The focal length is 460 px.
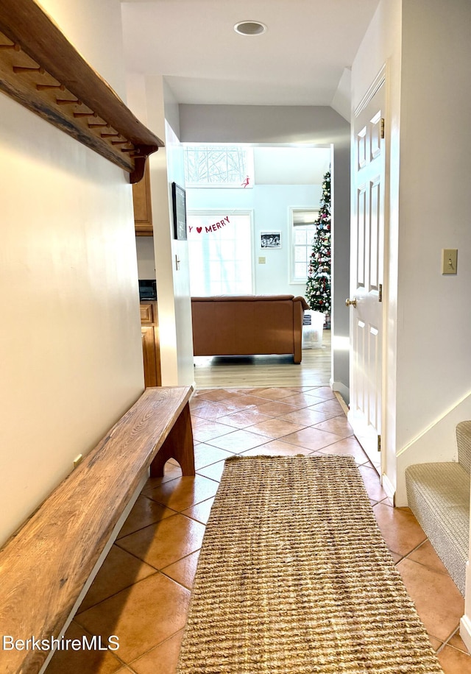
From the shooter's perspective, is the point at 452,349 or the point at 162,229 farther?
the point at 162,229

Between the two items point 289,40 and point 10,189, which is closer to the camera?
point 10,189

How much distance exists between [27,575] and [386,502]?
177 cm

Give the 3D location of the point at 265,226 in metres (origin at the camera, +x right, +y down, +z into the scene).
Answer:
(0.57, -2.12, 8.78)

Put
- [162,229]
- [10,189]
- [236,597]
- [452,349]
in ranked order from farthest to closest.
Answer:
[162,229] → [452,349] → [236,597] → [10,189]

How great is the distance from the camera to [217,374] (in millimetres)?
5121

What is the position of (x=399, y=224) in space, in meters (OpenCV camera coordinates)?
(0.75, -0.52, 2.10)

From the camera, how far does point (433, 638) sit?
1440 millimetres

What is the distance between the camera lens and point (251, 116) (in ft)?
13.6

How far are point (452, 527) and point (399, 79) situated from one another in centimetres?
190

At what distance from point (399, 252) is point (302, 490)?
1282mm

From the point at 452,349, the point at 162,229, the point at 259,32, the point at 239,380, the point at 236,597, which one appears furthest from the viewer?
the point at 239,380

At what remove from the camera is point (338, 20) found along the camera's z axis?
2588 millimetres

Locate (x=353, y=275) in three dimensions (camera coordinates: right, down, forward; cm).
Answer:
(80, -42, 312)

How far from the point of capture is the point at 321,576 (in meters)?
1.71

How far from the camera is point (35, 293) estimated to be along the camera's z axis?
1.34 m

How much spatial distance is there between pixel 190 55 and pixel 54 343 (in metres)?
2.51

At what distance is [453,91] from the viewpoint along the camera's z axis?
2.04 meters

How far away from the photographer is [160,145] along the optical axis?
220 cm

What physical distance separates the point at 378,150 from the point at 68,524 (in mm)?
2251

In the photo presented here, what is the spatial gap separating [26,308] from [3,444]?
0.37m

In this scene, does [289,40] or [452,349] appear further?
[289,40]

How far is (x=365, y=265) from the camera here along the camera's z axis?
2803 millimetres
